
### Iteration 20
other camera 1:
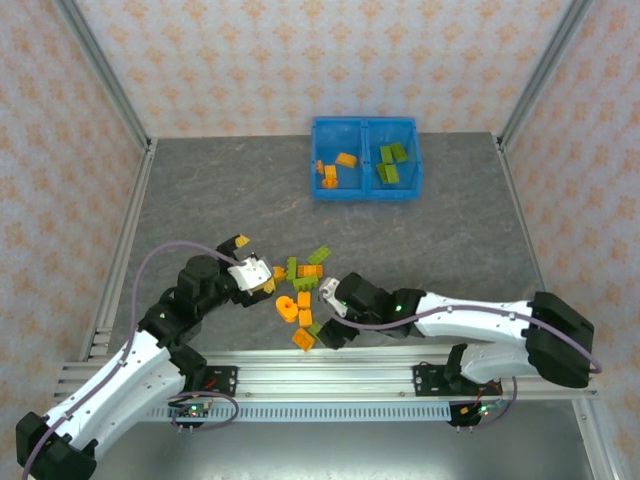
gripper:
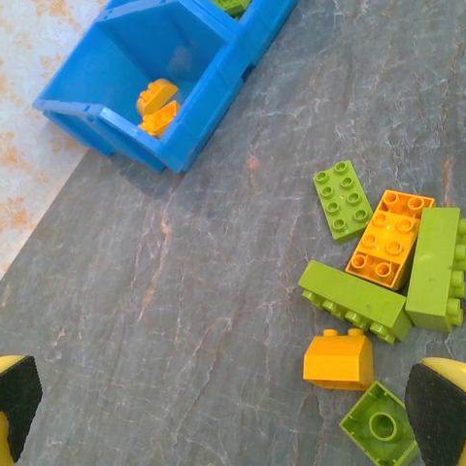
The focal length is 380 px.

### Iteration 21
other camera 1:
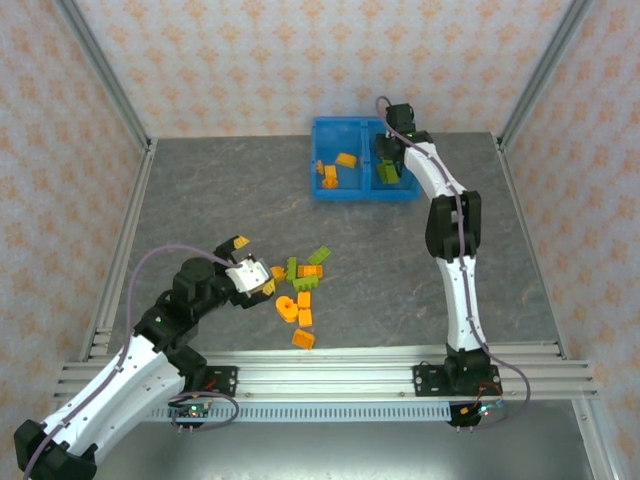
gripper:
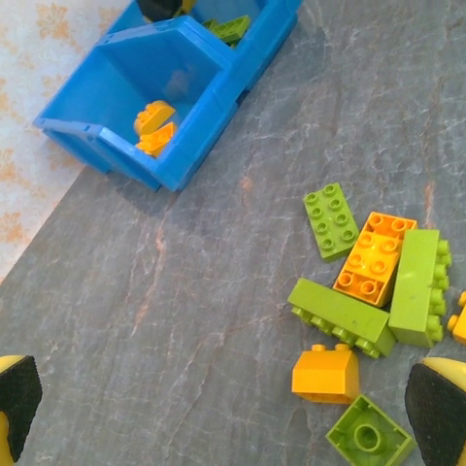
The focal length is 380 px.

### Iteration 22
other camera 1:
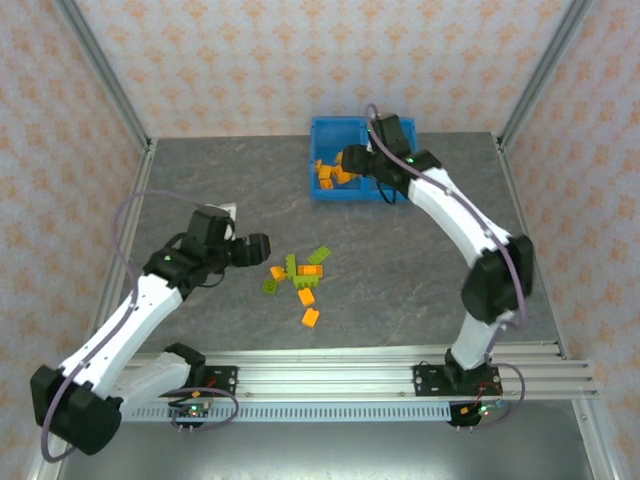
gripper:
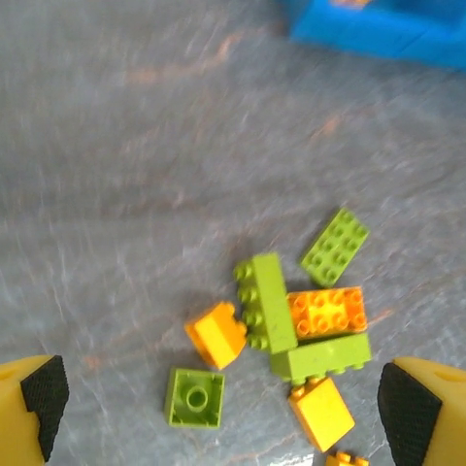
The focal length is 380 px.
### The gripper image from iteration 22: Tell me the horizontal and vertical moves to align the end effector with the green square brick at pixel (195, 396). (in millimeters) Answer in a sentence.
Depth aside, aligning with the green square brick at pixel (195, 396) needs a move of 17 millimeters left and 124 millimeters down.

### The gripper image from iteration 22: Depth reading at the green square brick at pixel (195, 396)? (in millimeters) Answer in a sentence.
The green square brick at pixel (195, 396) has a depth from the camera of 239 millimeters.

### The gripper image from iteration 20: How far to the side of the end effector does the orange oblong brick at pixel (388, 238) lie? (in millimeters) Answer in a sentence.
Seen from the wrist camera, the orange oblong brick at pixel (388, 238) is offset from the fingertips by 104 millimeters right.

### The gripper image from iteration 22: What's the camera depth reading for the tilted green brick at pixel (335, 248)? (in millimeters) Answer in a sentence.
The range from the camera to the tilted green brick at pixel (335, 248) is 300 millimeters.

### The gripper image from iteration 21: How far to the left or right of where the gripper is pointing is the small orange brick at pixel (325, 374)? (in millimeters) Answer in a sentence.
I need to move sideways to line up with the small orange brick at pixel (325, 374), and the move is 59 millimeters right.

